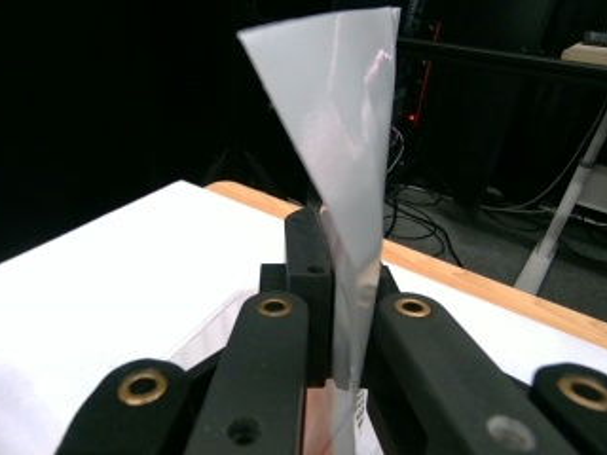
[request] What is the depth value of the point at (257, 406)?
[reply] The camera is 0.052 m from the point at (257, 406).
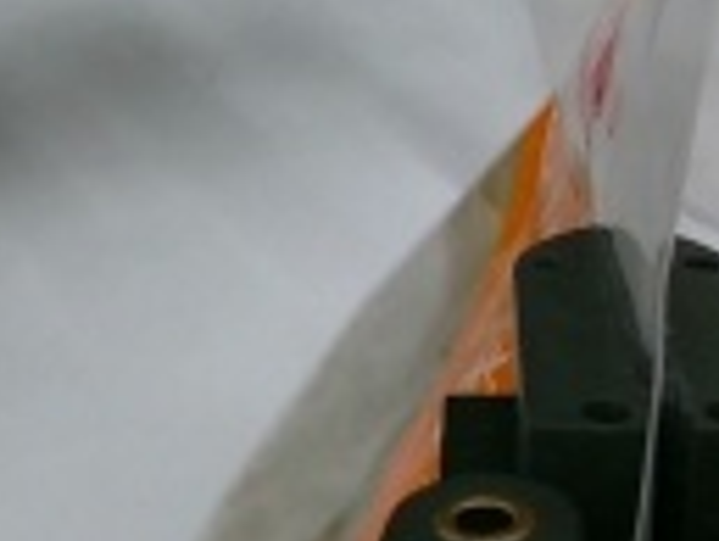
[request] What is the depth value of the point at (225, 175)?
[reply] The camera is 0.335 m from the point at (225, 175).
